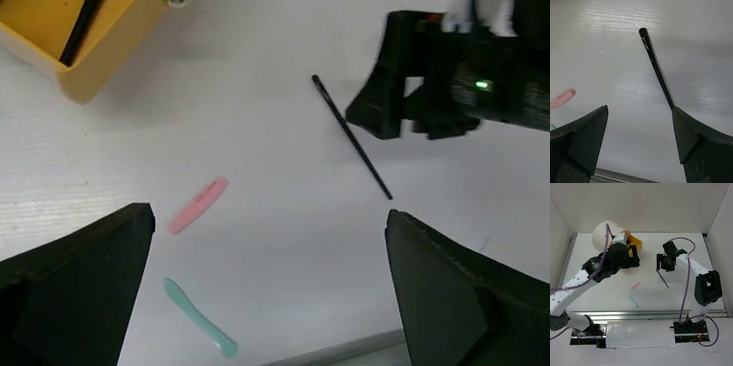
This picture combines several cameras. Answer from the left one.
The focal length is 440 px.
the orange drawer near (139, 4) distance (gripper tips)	236 millimetres
